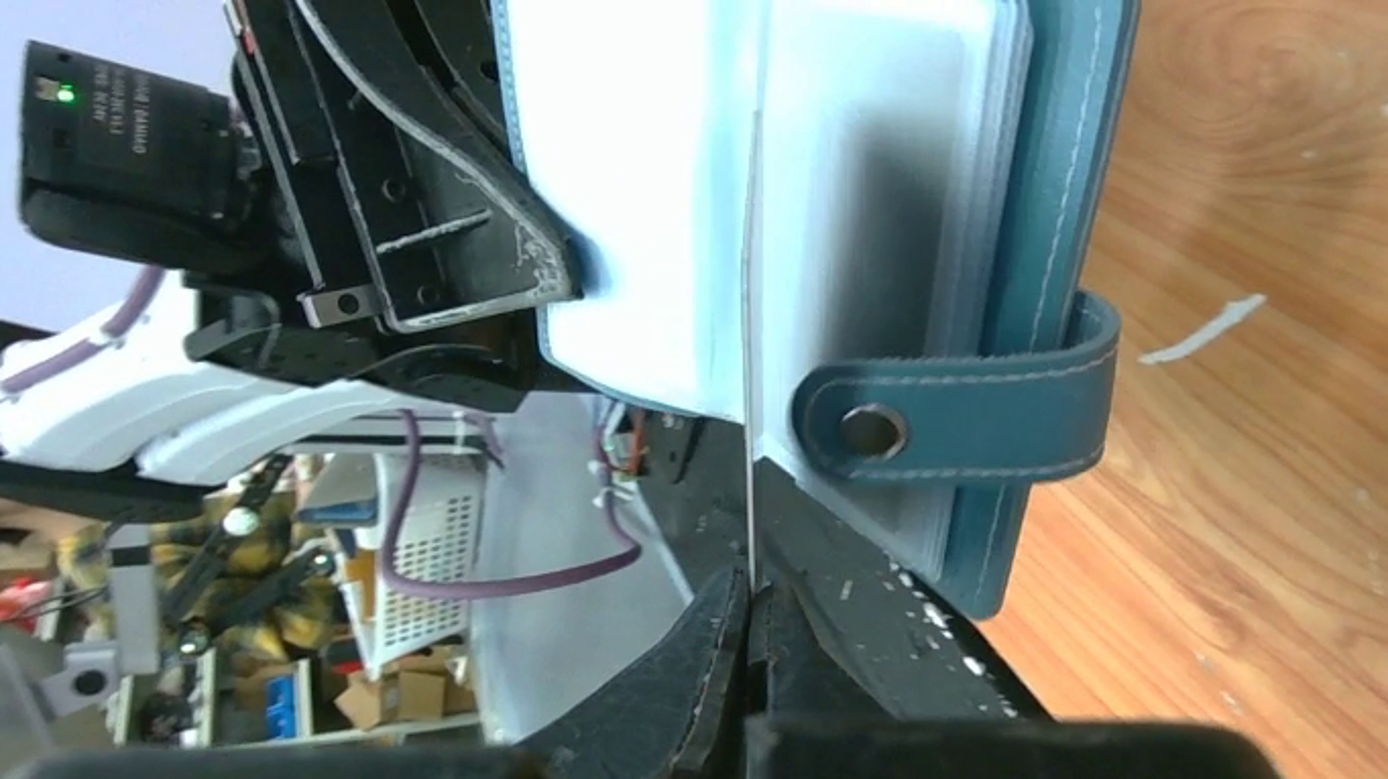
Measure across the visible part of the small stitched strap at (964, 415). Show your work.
Actual span ≈ 4.4 cm
Opposite edges: (811, 459), (1111, 374)
Apparent span = √((1111 - 811)² + (459 - 374)²) = 312 px
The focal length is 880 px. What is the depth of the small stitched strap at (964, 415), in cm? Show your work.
Distance = focal length × actual span / apparent span = 880 × 4.4 / 312 = 12.4 cm
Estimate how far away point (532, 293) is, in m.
0.217
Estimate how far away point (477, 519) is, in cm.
88.4
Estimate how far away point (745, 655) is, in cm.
10.4
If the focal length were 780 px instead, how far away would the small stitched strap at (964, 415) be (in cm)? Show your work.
Distance = focal length × actual span / apparent span = 780 × 4.4 / 312 = 11.0 cm
